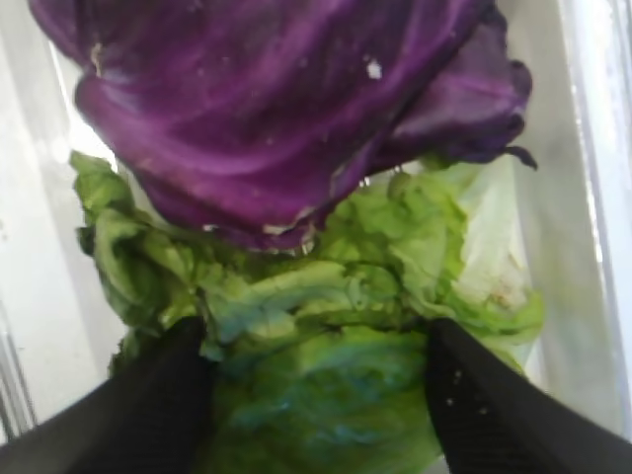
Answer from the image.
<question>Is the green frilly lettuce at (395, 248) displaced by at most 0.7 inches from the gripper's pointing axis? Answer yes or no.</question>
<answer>No</answer>
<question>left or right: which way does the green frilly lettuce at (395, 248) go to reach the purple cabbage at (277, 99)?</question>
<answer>Left</answer>
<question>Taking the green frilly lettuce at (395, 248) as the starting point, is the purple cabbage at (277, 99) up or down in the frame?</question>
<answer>Up</answer>
